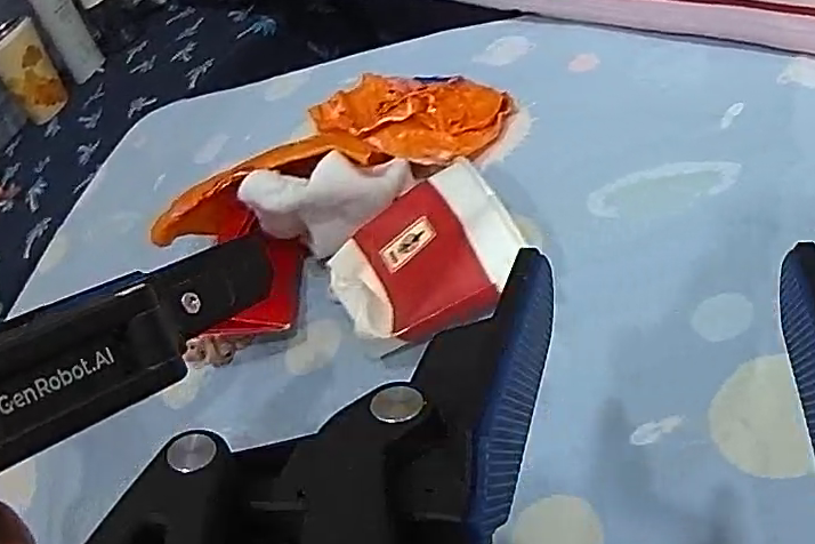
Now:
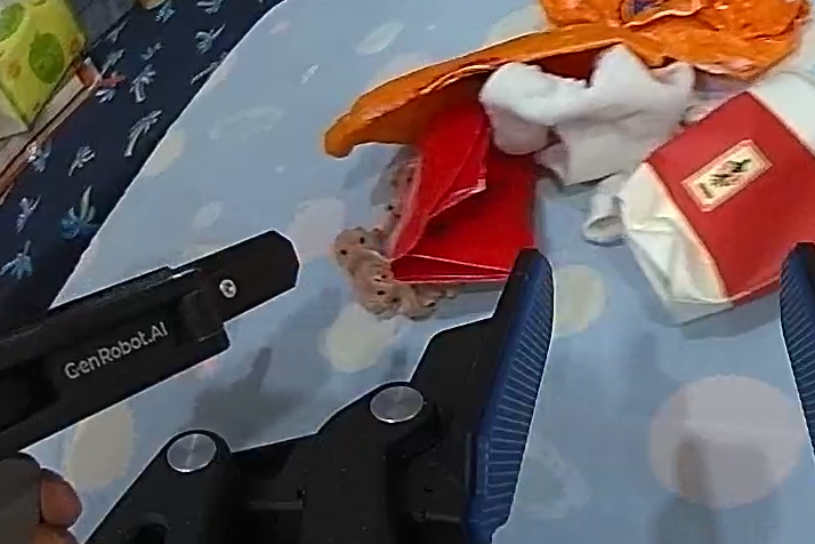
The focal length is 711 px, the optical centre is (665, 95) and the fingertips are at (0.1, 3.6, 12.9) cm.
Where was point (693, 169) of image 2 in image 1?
[386, 241]
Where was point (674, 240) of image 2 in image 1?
[362, 295]
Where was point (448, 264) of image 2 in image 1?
[241, 323]
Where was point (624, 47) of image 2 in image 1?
[337, 152]
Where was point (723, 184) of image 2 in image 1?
[405, 251]
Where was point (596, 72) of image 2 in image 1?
[314, 172]
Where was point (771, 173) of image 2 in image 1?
[436, 241]
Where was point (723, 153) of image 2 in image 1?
[406, 228]
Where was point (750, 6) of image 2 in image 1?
[464, 105]
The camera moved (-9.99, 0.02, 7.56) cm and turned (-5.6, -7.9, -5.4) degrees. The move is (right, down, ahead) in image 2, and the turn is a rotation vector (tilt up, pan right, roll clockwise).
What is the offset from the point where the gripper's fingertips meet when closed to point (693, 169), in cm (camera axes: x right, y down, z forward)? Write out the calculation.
In image 1: (386, 241)
Lens distortion: too large to triangulate
Estimated depth: about 25.0 cm
Right of the camera = (x - centre x) * depth / focal length = (693 - 665) * 25.0 / 711 = 1.0 cm
Down from the camera = (y - centre y) * depth / focal length = (169 - 95) * 25.0 / 711 = 2.6 cm
From the fingertips = (right, down, depth) - fingertips = (1.0, 2.6, 25.0) - (0.1, 3.6, 12.9) = (0.9, -1.0, 12.1) cm
Would the fingertips close on that exact spot? no
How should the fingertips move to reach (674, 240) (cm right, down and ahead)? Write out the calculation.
In image 1: (362, 295)
Lens distortion: too large to triangulate
Estimated depth: about 22.4 cm
Right of the camera = (x - centre x) * depth / focal length = (674 - 665) * 22.4 / 711 = 0.3 cm
Down from the camera = (y - centre y) * depth / focal length = (240 - 95) * 22.4 / 711 = 4.6 cm
From the fingertips = (right, down, depth) - fingertips = (0.3, 4.6, 22.4) - (0.1, 3.6, 12.9) = (0.2, 1.0, 9.5) cm
Would the fingertips close on that exact spot? no
